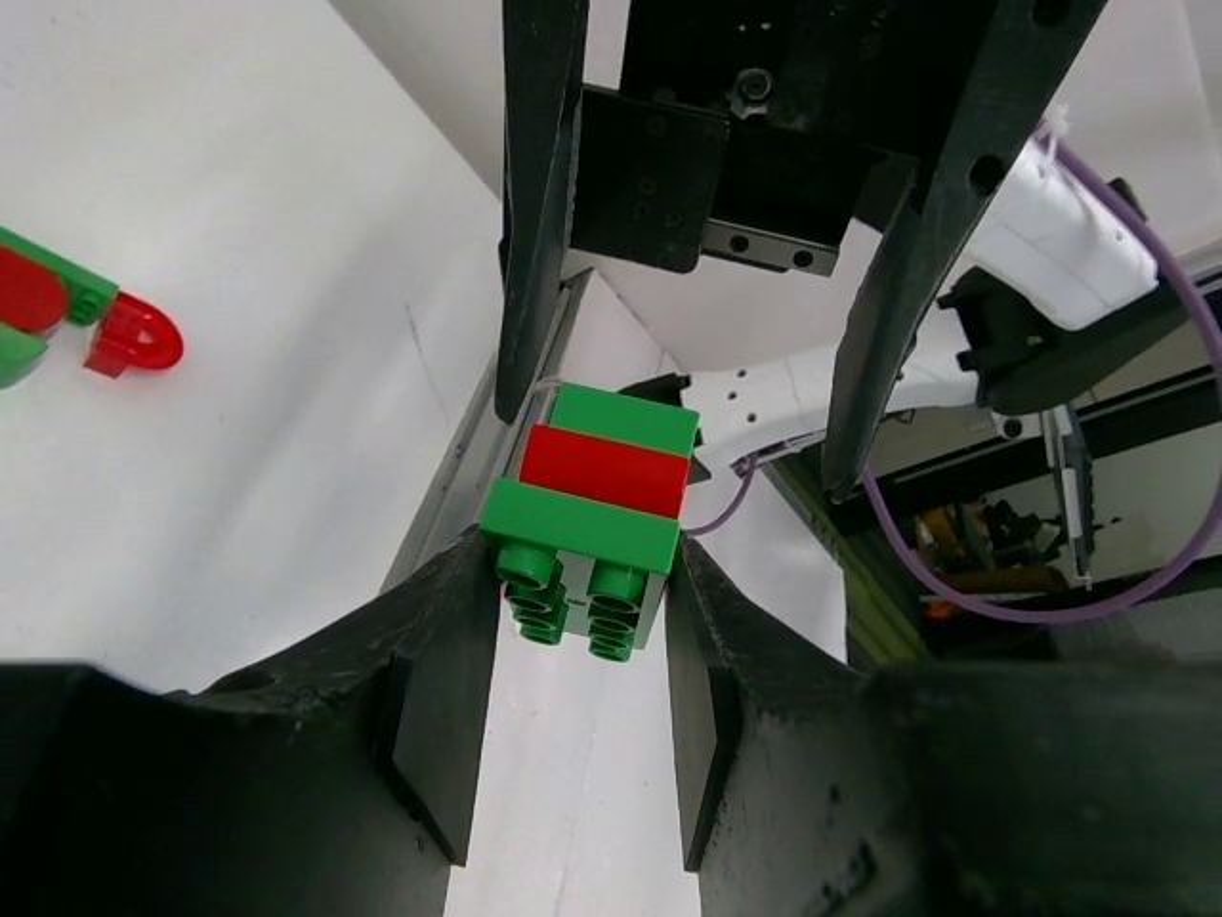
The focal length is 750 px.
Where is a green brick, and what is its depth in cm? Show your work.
Pixel: (592, 411)
Edge pixels: (556, 403), (696, 435)
Size in pixels = √((696 − 556)² + (435 − 403)²) = 144 px
Physical size ≈ 3.1 cm
Depth = focal length × physical size / size in pixels = 750 × 3.1 / 144 = 16.1 cm
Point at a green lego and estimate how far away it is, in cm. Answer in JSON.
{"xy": [90, 295], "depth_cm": 36.7}
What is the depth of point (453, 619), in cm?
10.5
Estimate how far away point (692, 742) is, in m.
0.101
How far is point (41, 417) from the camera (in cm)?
35.6
